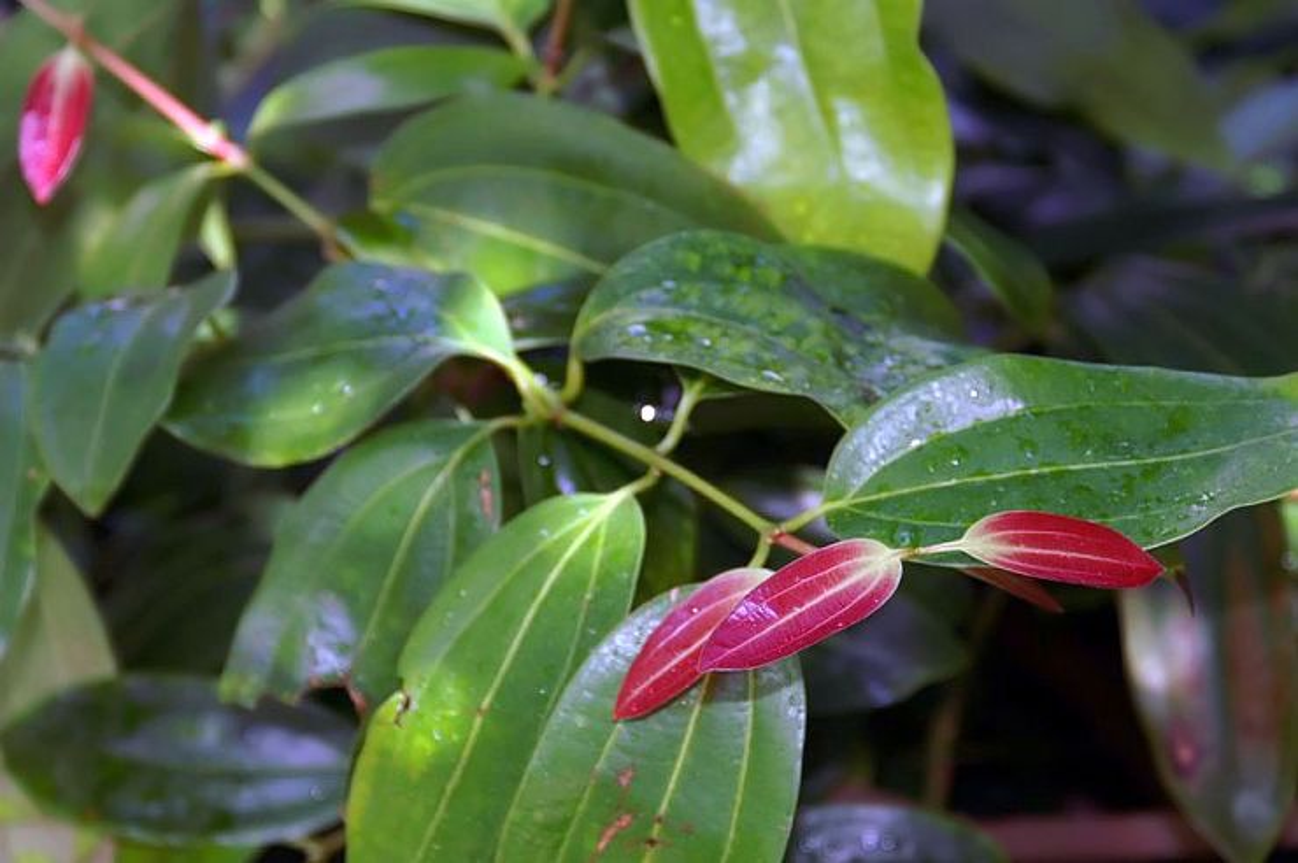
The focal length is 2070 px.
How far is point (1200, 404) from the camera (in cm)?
49.8
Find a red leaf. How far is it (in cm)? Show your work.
Pixel: (804, 604)
Edge pixels: (698, 663), (897, 553)
Size in pixels = √((897 - 698)² + (663 - 553)²) = 227 px
True size ≈ 5.3 cm
Depth = focal length · true size / size in pixels = 2070 · 5.3 / 227 = 48.3 cm
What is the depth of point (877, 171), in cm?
61.5
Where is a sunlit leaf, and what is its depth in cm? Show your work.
Pixel: (332, 362)
Edge pixels: (174, 432), (490, 295)
Size in pixels = √((490 - 174)² + (432 - 295)²) = 344 px
True size ≈ 9.8 cm
Depth = focal length · true size / size in pixels = 2070 · 9.8 / 344 = 59.0 cm
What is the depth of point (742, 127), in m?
0.628
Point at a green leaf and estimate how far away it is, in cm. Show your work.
Pixel: (542, 188)
Edge pixels: (374, 174), (763, 220)
Size in pixels = √((763 - 374)² + (220 - 174)²) = 392 px
True size ≈ 12.1 cm
Depth = focal length · true size / size in pixels = 2070 · 12.1 / 392 = 63.9 cm
